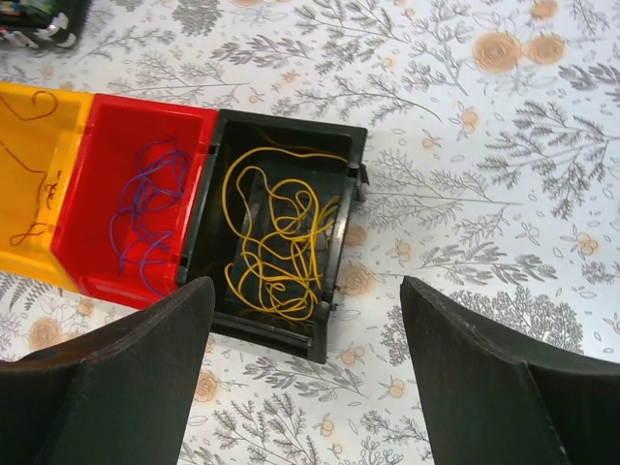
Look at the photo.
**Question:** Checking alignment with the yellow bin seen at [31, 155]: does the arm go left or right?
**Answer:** left

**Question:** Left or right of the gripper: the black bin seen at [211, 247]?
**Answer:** left

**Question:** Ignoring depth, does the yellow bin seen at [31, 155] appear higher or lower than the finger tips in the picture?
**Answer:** higher

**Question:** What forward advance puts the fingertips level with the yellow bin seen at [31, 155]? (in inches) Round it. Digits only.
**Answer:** 9

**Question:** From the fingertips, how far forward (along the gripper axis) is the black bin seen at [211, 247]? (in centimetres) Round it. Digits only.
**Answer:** 11

